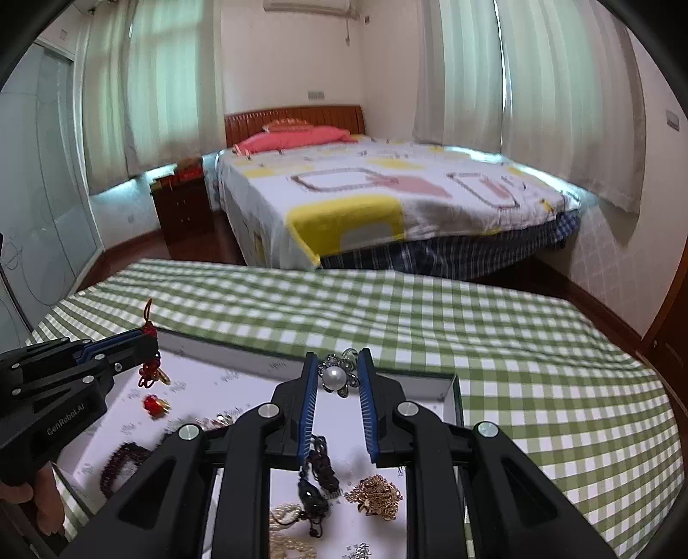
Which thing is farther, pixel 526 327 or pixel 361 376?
pixel 526 327

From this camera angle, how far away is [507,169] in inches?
40.02

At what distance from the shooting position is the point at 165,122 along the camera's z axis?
59.10 inches

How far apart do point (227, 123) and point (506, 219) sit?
7.354ft

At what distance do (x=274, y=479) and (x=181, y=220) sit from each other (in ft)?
7.019

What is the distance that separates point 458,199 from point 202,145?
212.6 centimetres

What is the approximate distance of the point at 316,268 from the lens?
0.414m

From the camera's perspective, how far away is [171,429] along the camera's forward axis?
0.594 feet

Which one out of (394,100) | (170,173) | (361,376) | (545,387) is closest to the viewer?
(361,376)

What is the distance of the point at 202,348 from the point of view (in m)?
0.238

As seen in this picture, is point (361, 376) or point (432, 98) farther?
point (432, 98)

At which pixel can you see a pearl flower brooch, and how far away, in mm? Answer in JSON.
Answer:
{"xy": [336, 377], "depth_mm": 116}

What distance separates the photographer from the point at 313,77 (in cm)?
191.0

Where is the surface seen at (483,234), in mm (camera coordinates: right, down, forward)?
(383, -160, 597)

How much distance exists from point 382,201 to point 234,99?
7.393 ft

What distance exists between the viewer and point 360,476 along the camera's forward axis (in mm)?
156

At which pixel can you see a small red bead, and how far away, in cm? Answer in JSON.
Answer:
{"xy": [153, 404], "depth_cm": 18.6}

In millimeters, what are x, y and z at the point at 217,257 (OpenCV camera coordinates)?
(-760, -243, 1565)

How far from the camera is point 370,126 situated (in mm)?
2281

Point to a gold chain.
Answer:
(376, 495)
